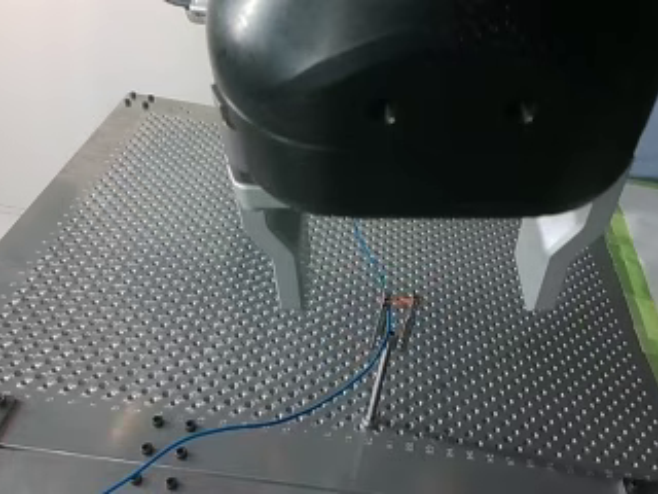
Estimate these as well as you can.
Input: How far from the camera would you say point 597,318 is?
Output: roughly 78.2 centimeters
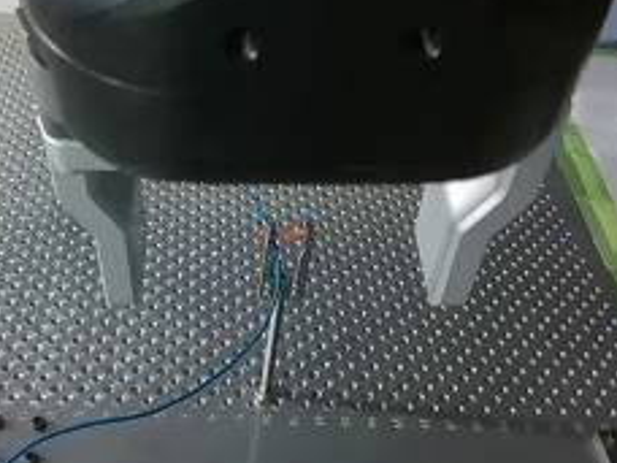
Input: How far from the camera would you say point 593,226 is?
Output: roughly 85.9 centimeters
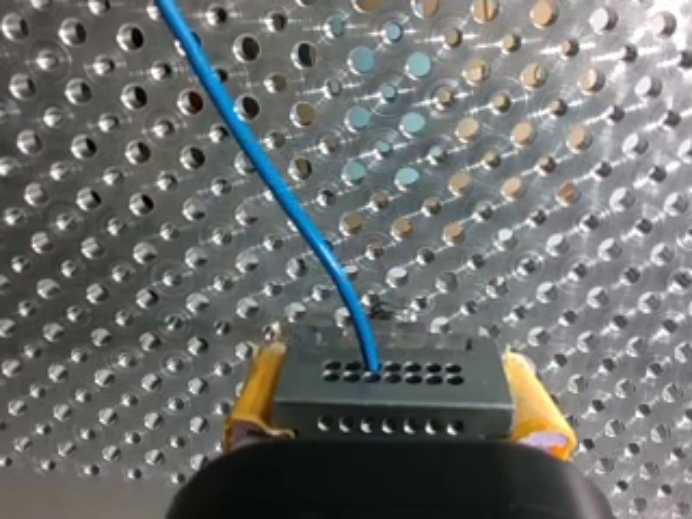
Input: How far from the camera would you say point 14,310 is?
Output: roughly 27.7 centimeters
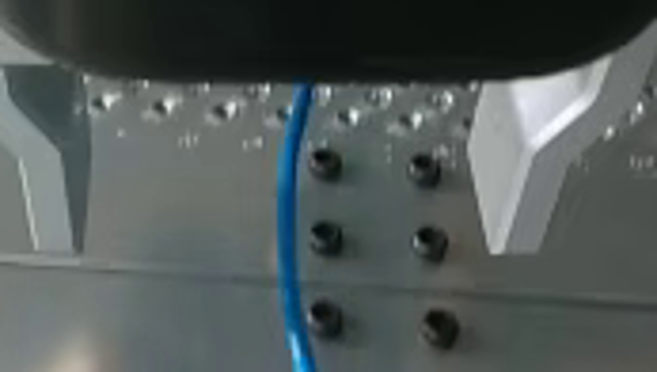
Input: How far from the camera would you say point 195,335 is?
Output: roughly 30.8 centimeters
